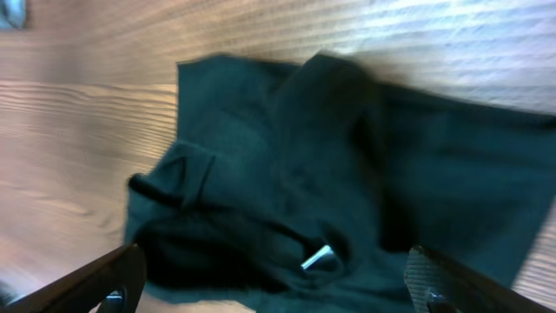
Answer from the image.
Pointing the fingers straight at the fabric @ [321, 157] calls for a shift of 3 centimetres to the right and 0 centimetres up.
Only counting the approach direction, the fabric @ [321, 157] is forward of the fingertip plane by 8 centimetres.
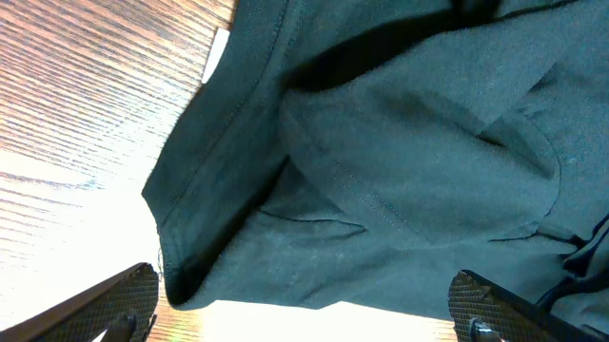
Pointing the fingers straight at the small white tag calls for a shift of 4 centimetres to the left and 7 centimetres up.
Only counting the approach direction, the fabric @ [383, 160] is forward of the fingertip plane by 7 centimetres.
